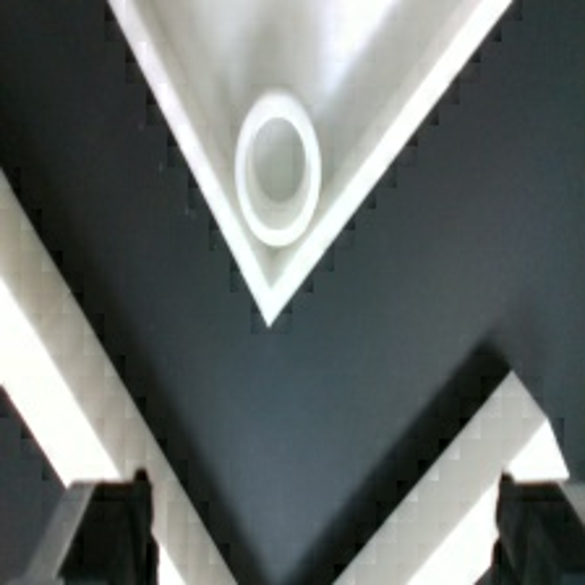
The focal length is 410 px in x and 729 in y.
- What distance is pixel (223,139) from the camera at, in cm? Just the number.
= 17.6
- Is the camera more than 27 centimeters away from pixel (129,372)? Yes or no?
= no
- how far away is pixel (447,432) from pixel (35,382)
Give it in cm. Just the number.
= 18.4
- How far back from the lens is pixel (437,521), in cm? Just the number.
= 18.6
